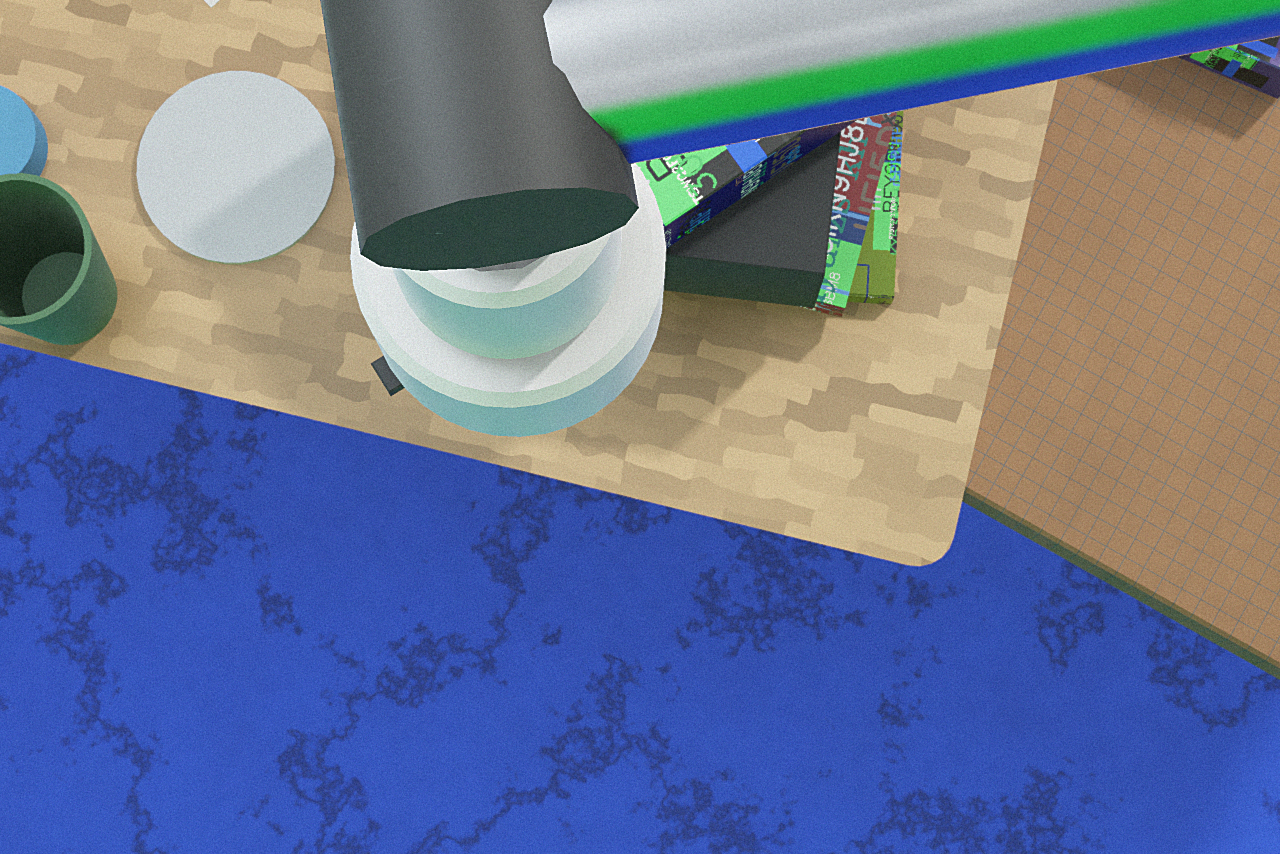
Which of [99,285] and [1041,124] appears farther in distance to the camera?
[1041,124]

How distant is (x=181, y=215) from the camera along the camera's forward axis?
1.09 m

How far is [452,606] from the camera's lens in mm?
1796

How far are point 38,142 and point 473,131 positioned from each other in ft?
2.26

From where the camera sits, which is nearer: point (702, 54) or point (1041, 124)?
point (702, 54)

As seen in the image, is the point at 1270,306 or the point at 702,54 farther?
the point at 1270,306

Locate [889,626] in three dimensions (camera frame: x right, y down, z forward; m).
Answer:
(0.189, 0.151, 1.792)

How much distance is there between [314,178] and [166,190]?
68mm

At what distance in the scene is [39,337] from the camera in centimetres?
104.8

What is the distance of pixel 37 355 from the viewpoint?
6.001 feet

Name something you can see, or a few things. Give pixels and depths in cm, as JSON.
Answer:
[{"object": "cup", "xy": [50, 264], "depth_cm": 108.5}]

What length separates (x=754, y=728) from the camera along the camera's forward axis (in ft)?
5.84

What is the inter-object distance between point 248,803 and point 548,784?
225 mm

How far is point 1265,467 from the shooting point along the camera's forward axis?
107.2 cm

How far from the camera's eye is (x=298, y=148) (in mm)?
1093

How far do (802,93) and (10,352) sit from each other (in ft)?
4.83

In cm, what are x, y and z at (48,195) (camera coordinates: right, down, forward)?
(-25.3, -9.9, 101.2)

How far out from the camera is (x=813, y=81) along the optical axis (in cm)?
45.1
